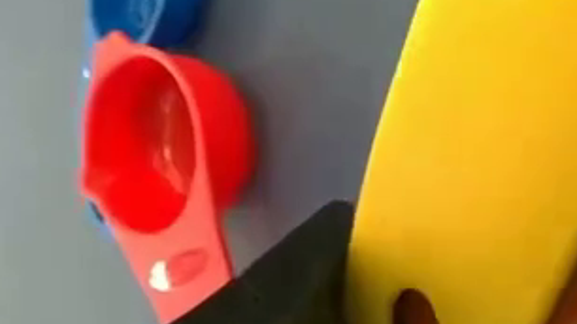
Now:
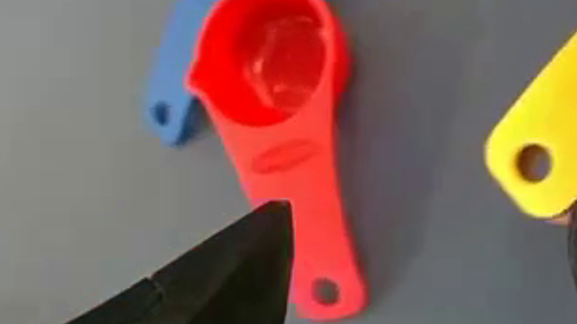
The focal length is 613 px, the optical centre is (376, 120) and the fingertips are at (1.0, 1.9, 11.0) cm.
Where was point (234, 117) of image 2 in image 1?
[131, 223]
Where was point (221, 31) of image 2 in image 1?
[106, 120]
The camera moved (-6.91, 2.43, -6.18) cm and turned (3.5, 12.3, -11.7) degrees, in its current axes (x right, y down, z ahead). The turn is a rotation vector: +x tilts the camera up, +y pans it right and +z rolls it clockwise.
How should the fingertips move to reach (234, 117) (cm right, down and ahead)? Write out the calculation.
In image 1: (131, 223)
Lens distortion: small
Corrected for the turn = (131, 223) rotated by (-3.5, -12.3, 11.7) degrees = (-65, 203)
Parallax in x = -65 - 234 = -299 px
Pixels from centre = -65 - 376 = -441 px
Depth = (focal length * move right - pixels from centre * move ahead) / parallax = (613 * (-6.91) - (-441) * (-6.18)) / (-299) = (-4235.83 - 2725.38) / (-299) = -6961.21 / (-299) = 23.3 cm
Right of the camera = (x - centre x) * depth / focal length = (234 - 376) * 23.3 / 613 = -5.4 cm
Down from the camera = (y - centre y) * depth / focal length = (117 - 120) * 23.3 / 613 = -0.1 cm
Offset = (right, down, depth) - fingertips = (-5.4, -0.1, 23.3) - (1.0, 1.9, 11.0) = (-6.4, -2.0, 12.3) cm
Between the fingers? no
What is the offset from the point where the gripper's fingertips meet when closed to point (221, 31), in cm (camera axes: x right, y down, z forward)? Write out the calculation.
In image 1: (106, 120)
Lens distortion: small
Corrected for the turn = (106, 120) rotated by (-3.5, -12.3, 11.7) degrees = (-67, 83)
Parallax in x = -67 - 221 = -288 px
Pixels from centre = -67 - 376 = -443 px
Depth = (focal length * move right - pixels from centre * move ahead) / parallax = (613 * (-6.91) - (-443) * (-6.18)) / (-288) = (-4235.83 - 2737.74) / (-288) = -6973.57 / (-288) = 24.2 cm
Right of the camera = (x - centre x) * depth / focal length = (221 - 376) * 24.2 / 613 = -6.1 cm
Down from the camera = (y - centre y) * depth / focal length = (31 - 120) * 24.2 / 613 = -3.5 cm
Offset = (right, down, depth) - fingertips = (-6.1, -3.5, 24.2) - (1.0, 1.9, 11.0) = (-7.1, -5.4, 13.2) cm
Between the fingers? no
